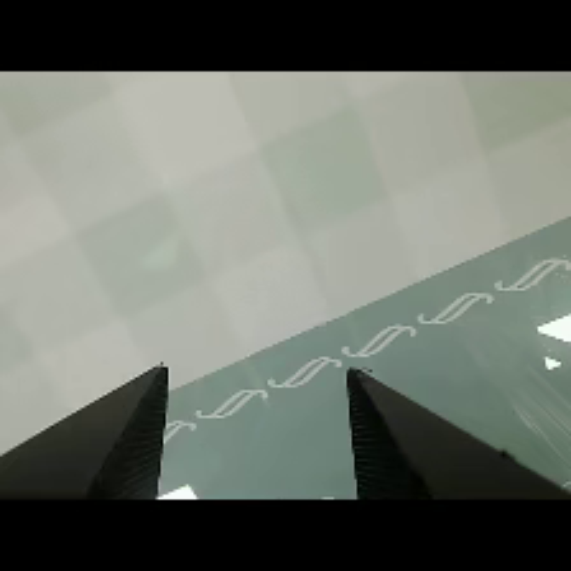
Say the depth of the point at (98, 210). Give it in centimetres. Around 23.2 cm.
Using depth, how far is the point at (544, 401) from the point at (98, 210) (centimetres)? roughly 21.4 cm
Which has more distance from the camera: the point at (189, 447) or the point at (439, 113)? I'd go with the point at (189, 447).
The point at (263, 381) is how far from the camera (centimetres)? That's 26.5 cm.
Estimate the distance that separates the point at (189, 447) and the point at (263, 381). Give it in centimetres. Around 4.6 cm, point to point.
